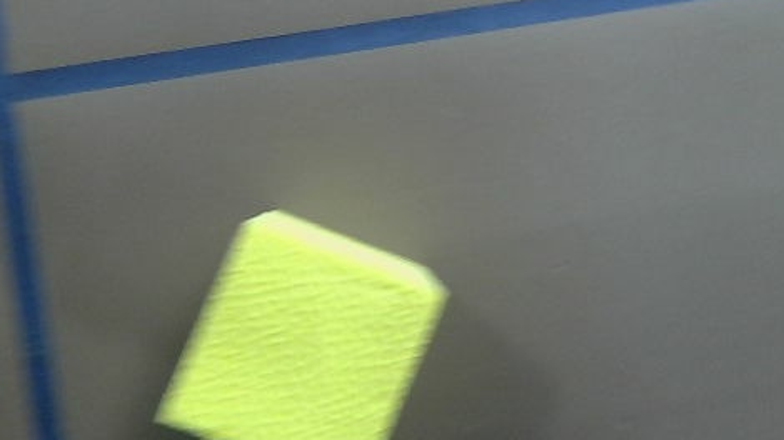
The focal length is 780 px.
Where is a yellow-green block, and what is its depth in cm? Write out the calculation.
Pixel: (314, 330)
Endpoints: (204, 309), (405, 390)
Span in the image = sqrt((405 - 204)^2 + (390 - 309)^2) = 217 px
True span ≈ 6.2 cm
Distance from the camera = focal length * true span / span in the image = 780 * 6.2 / 217 = 22.3 cm
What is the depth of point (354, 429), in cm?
22.2
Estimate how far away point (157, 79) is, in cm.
27.6
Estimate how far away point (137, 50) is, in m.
0.275
